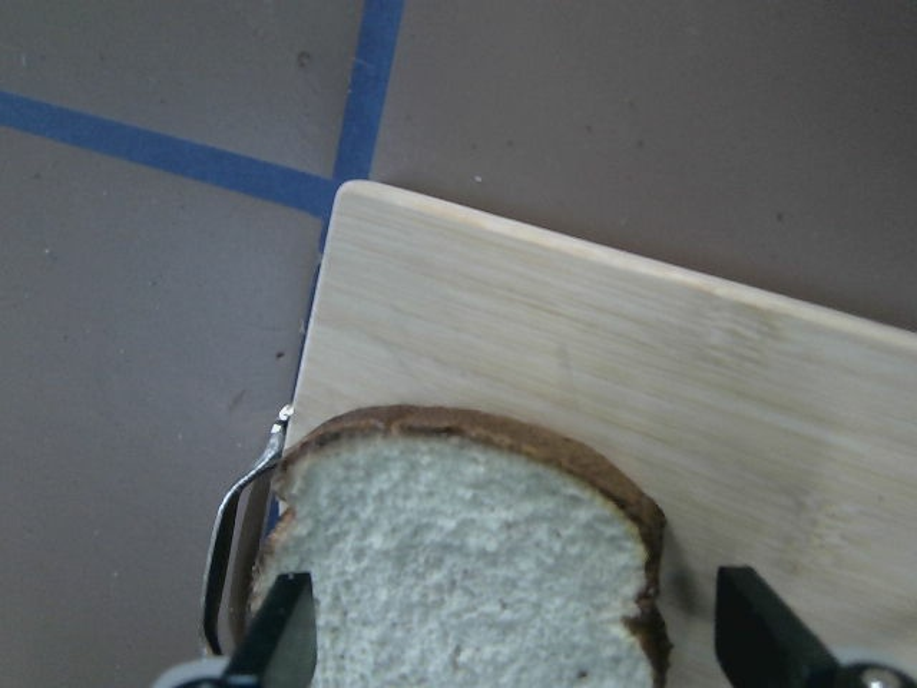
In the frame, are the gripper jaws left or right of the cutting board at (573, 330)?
left
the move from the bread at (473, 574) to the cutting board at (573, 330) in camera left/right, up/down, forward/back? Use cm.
right 2.2, up 5.6 and back 0.5
